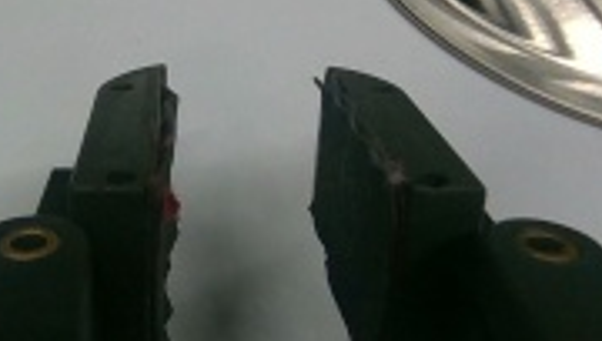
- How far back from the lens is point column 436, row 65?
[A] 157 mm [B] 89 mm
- A
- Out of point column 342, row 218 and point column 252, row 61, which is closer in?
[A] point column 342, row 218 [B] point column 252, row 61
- A
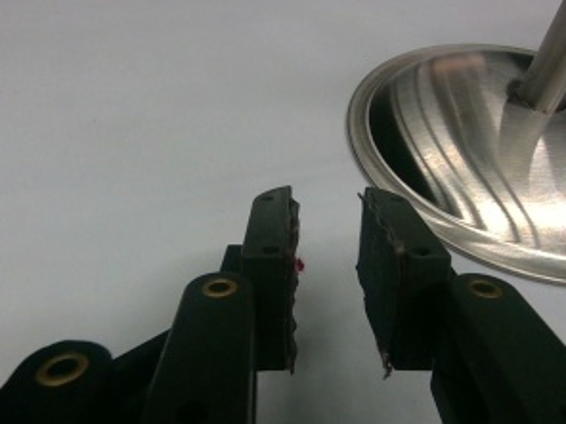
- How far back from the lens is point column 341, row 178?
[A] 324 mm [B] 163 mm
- B
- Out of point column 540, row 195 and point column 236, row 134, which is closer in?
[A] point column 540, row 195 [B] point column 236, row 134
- A
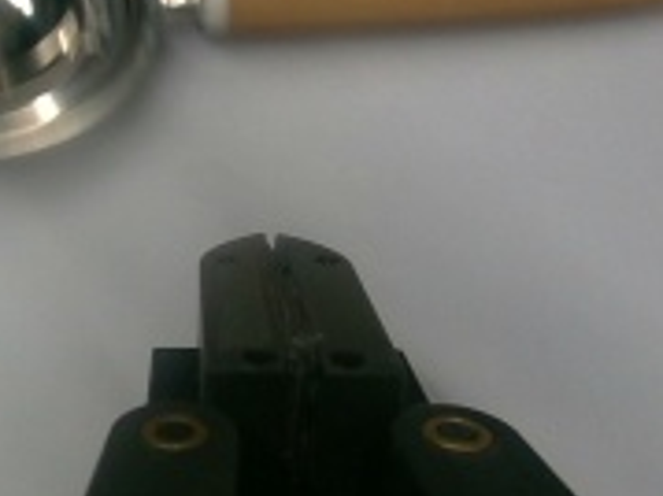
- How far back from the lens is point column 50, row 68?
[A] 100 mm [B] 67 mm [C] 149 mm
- C
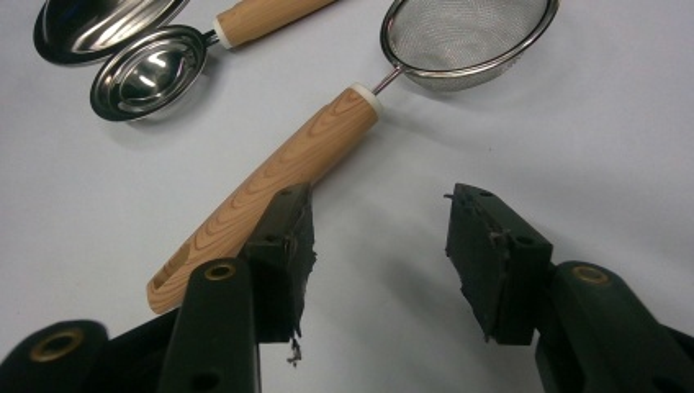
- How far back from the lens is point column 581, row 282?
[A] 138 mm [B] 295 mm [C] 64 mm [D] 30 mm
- C
